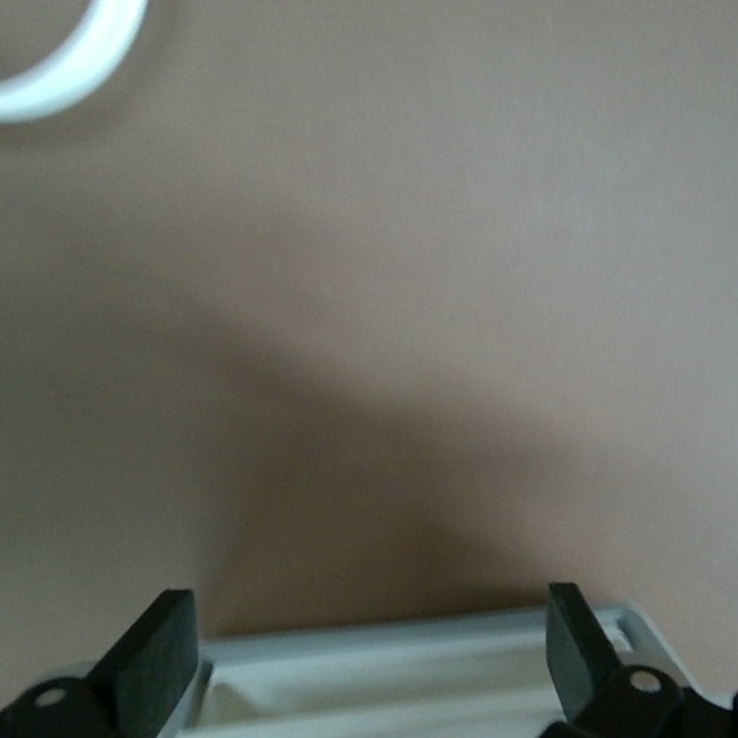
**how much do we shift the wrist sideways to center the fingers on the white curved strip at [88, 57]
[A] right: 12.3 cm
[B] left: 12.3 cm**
[B] left: 12.3 cm

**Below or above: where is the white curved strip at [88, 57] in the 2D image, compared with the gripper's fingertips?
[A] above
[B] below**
[A] above

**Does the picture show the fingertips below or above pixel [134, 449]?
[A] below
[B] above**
[A] below

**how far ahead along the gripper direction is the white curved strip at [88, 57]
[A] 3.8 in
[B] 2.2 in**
[A] 3.8 in

